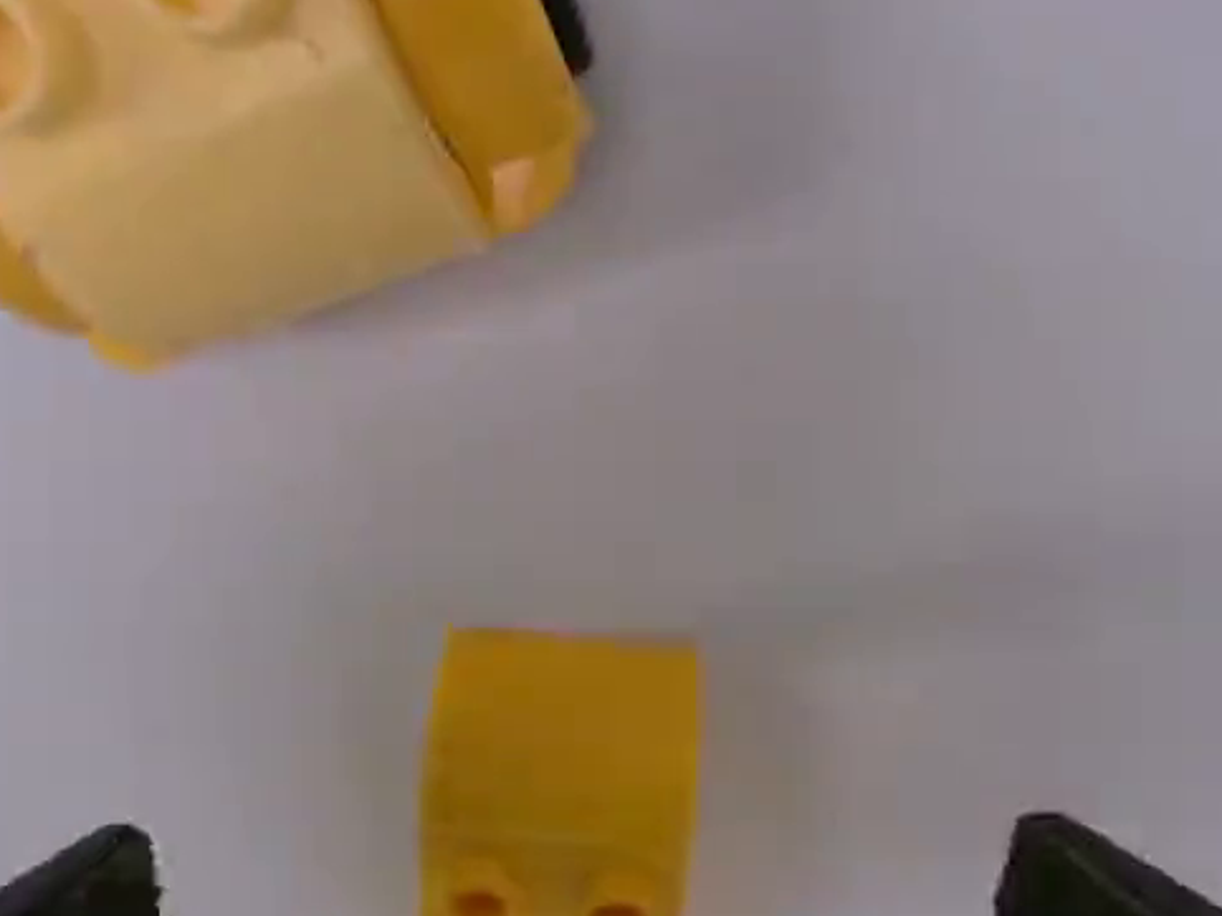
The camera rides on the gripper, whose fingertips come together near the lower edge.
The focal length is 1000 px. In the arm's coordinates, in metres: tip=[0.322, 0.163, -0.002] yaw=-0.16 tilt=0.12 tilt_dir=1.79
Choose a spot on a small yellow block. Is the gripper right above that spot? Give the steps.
Small yellow block: at (562, 846)
Spot straight below the gripper: (590, 795)
Gap right in the picture ≈ -0.003 m
Gap up in the picture ≈ -0.005 m
Picture right, in the arm's axes = (cos(yaw), sin(yaw)) = (cos(-0.16), sin(-0.16)) = (0.987, -0.159)
Picture up, in the arm's axes = (-sin(yaw), cos(yaw)) = (0.159, 0.987)
Move = gap right × picture right + gap up × picture up = -0.003 × (0.987, -0.159) + (-0.005) × (0.159, 0.987) = (-0.004, -0.004) m
Goal = tip + move = (0.322, 0.163) + (-0.004, -0.004) = (0.318, 0.159) m
Length of the move = √((-0.004)² + (-0.004)²) = 0.006 m
Lined up (within 0.02 m)? 0.006 < 0.02, so yes
